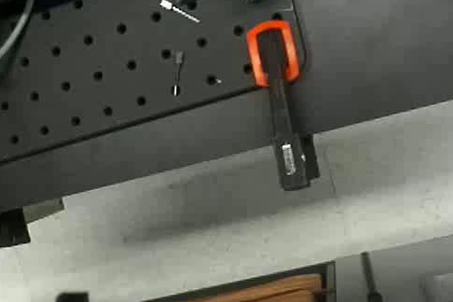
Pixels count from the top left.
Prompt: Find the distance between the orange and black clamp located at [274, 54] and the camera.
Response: 445mm

